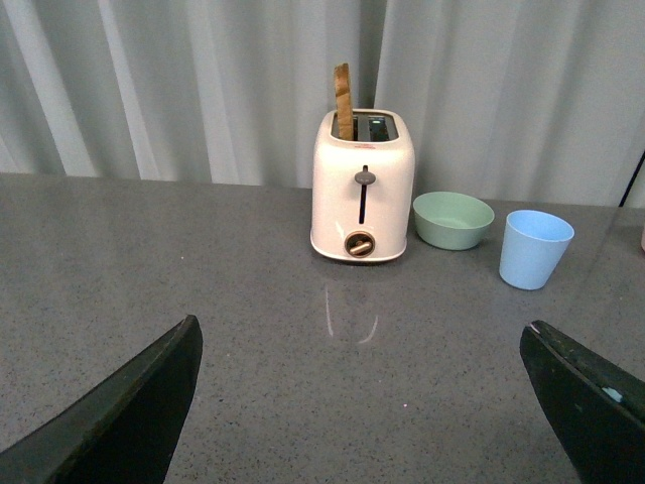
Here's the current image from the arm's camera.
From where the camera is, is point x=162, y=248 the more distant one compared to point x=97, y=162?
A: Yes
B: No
B
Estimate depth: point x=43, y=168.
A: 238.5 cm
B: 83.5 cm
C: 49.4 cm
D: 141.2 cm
B
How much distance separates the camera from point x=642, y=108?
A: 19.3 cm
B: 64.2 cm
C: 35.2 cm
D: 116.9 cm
B
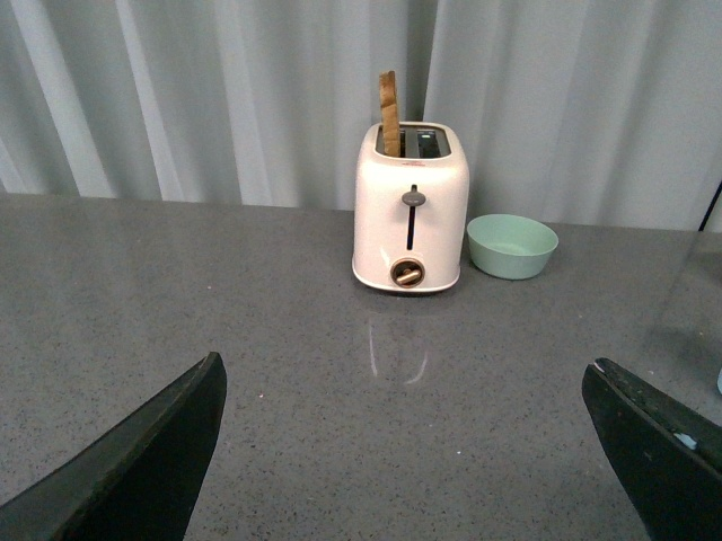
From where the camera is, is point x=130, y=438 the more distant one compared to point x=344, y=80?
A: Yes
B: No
B
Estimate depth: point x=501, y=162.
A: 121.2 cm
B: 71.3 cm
B
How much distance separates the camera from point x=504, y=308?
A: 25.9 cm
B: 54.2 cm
B
